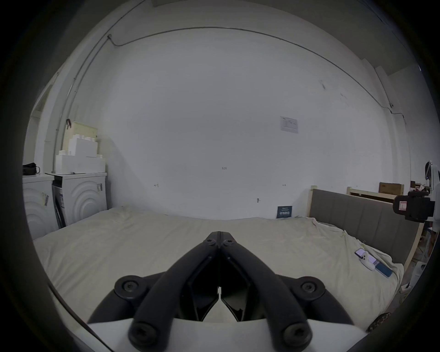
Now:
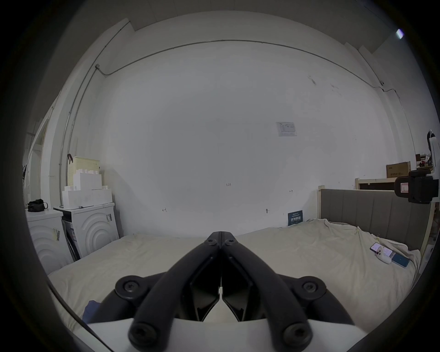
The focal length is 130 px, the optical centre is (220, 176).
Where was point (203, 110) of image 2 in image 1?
[210, 92]
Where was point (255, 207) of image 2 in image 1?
[246, 195]
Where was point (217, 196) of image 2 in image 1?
[211, 178]
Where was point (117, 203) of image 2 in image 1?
[110, 174]
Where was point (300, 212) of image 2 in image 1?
[290, 207]
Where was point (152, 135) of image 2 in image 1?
[156, 109]
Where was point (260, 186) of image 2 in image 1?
[255, 175]
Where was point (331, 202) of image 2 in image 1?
[321, 203]
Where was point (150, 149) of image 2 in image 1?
[151, 123]
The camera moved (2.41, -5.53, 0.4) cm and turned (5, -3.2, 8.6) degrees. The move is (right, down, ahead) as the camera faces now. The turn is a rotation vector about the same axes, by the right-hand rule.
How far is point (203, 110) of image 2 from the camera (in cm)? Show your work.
Match in image 1: (210, 92)
Lens distortion: too large to triangulate
Depth ≈ 122.1 cm
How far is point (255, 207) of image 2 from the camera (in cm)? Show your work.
Match in image 1: (246, 195)
Lens distortion: small
Corrected for the turn = (246, 195) rotated by (-5, 3.2, -8.6) degrees = (258, 202)
Disparity in y = 202 - 207 = -5 px, too small to triangulate
Depth ≈ 115.5 cm
